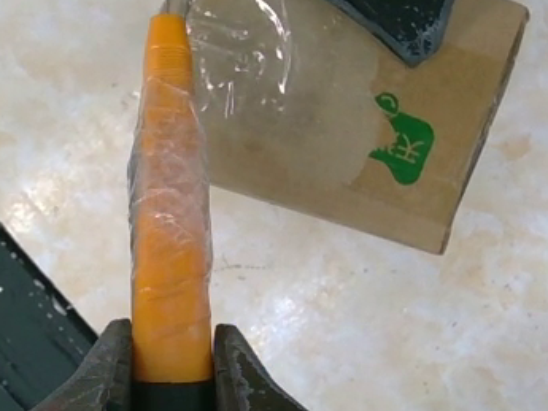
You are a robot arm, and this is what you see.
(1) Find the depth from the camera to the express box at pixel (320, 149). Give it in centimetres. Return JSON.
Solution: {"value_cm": 24.9}
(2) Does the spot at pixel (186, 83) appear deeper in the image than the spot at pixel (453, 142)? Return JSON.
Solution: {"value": false}
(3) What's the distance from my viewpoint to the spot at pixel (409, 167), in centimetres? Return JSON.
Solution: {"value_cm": 25.5}
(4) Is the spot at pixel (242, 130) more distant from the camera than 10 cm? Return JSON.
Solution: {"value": true}
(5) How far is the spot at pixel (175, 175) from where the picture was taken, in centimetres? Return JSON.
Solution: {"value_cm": 14.3}
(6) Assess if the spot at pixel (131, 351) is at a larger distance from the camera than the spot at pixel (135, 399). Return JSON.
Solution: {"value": true}
